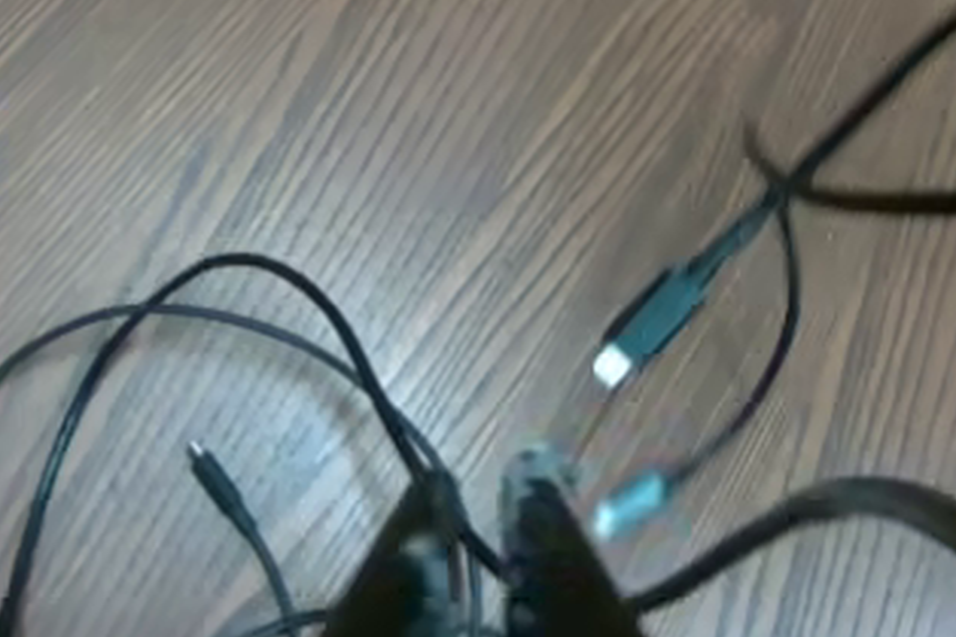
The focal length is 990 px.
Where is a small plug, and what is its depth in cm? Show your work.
Location: (668, 303)
Opposite edges: (595, 377), (699, 273)
Apparent span = sqrt((699 - 595)**2 + (377 - 273)**2) = 147 px
Physical span ~ 6.8 cm
Distance = focal length * physical span / apparent span = 990 * 6.8 / 147 = 45.8 cm
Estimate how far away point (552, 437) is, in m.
0.413
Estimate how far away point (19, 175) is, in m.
0.421
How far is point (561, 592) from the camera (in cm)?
6.9
